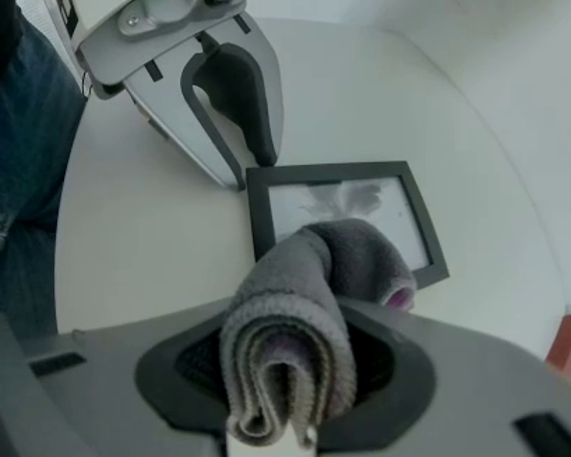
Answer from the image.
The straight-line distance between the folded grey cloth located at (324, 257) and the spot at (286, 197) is 6 cm.
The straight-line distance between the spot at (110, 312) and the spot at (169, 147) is 14 cm.
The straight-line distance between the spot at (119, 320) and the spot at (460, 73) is 60 cm.
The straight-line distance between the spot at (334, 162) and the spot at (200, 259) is 14 cm.
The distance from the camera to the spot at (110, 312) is 12 cm.
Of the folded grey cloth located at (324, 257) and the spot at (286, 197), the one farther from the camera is the spot at (286, 197).
